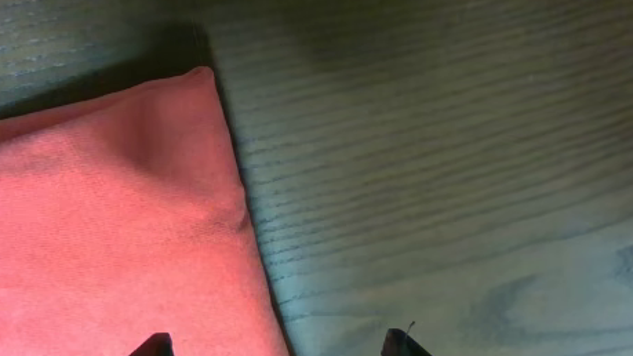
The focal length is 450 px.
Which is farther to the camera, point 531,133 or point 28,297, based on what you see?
point 531,133

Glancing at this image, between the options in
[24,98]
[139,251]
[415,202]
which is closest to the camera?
[24,98]

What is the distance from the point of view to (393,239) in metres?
0.193

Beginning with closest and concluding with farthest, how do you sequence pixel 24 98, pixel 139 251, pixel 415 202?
pixel 24 98 < pixel 139 251 < pixel 415 202

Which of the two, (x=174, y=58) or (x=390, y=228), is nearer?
(x=174, y=58)

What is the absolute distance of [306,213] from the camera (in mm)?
178

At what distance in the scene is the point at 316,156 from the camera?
0.565ft

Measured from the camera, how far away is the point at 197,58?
150 millimetres

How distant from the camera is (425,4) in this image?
16.8 centimetres

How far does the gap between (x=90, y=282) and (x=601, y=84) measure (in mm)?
222

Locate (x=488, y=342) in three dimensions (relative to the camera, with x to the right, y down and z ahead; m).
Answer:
(0.086, 0.082, 0.226)

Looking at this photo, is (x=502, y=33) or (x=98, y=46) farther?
(x=502, y=33)

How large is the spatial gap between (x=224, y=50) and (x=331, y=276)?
0.100 metres

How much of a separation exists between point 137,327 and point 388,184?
0.116m

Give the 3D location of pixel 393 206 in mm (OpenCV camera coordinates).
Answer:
(31, 12, 188)

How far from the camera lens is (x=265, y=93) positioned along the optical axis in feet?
0.525

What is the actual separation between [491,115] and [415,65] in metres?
0.041

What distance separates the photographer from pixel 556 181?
208 mm

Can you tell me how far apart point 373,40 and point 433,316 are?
0.418ft

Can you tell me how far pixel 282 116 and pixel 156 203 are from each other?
0.055 m

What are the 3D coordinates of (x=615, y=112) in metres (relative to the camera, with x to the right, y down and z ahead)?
(0.129, -0.028, 0.206)

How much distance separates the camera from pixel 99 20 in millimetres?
138

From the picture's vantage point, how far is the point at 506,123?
0.192 meters
